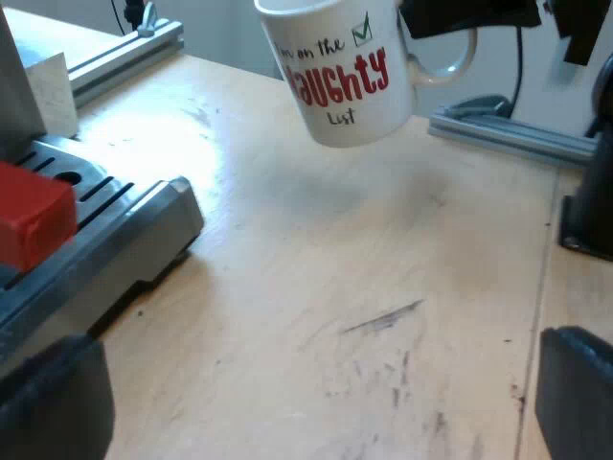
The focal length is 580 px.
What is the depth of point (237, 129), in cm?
57.3
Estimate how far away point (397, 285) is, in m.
0.41
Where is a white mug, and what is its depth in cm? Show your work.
Position in the image: (348, 67)
Edge pixels: (282, 73), (462, 73)
Span in pixels = 462 - 282 = 180 px
Real span ≈ 11.6 cm
Depth = focal length × real span / span in pixels = 580 × 11.6 / 180 = 37.4 cm
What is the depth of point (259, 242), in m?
0.44
